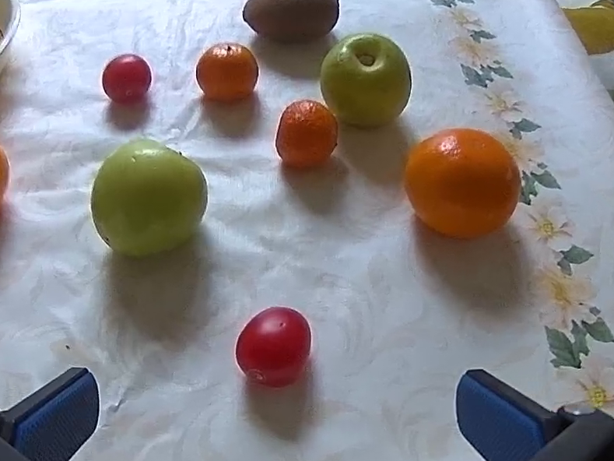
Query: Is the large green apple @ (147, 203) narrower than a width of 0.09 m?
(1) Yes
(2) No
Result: 1
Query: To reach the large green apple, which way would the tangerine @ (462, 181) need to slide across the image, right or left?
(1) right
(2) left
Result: 2
